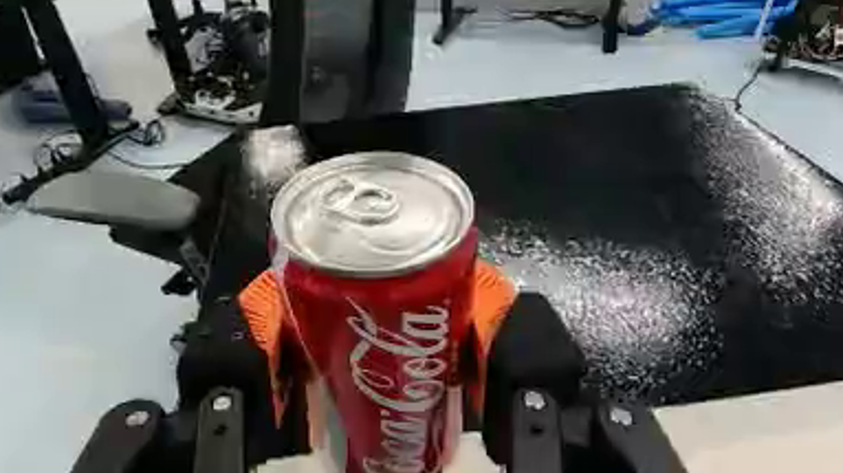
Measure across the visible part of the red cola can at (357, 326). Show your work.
Physical size ≈ 4.8 cm
Endpoints: (296, 329), (470, 321)
Size in pixels = sqrt((470 - 296)^2 + (329 - 321)^2) = 174 px
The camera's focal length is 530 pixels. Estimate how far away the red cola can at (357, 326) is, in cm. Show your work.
Depth = focal length * physical size / size in pixels = 530 * 4.8 / 174 = 14.6 cm
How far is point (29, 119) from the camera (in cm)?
246.6
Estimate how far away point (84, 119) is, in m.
1.994
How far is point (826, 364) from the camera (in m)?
0.271
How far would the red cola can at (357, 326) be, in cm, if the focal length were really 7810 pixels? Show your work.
Depth = focal length * physical size / size in pixels = 7810 * 4.8 / 174 = 215.4 cm
